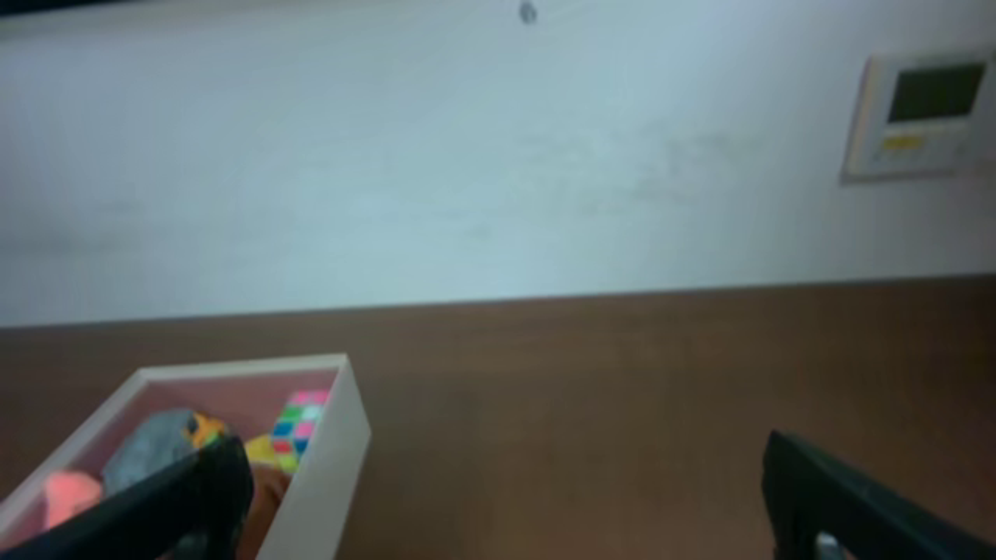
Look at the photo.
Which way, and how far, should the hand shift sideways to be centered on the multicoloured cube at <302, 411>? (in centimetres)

left by 16.3 cm

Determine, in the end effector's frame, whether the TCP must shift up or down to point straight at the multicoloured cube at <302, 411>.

down

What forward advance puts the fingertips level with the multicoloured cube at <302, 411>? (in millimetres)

266 mm

